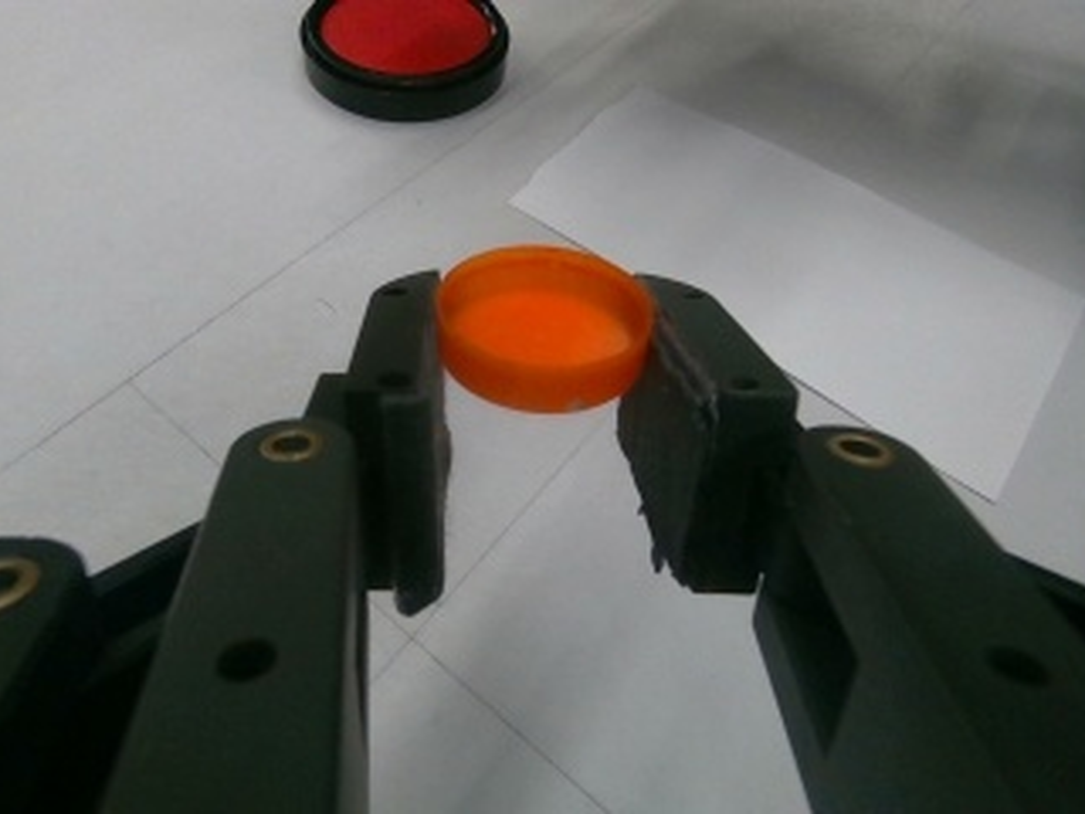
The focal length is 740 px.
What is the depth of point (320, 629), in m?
0.056
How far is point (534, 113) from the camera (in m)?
0.243
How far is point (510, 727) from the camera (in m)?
0.140
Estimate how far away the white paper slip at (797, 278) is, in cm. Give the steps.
Actual span ~ 15.2 cm
Edges: (554, 157), (1040, 399)
Span in pixels = sqrt((1040 - 554)**2 + (399 - 157)**2) = 543 px
Depth = focal length * actual span / span in pixels = 740 * 15.2 / 543 = 20.7 cm
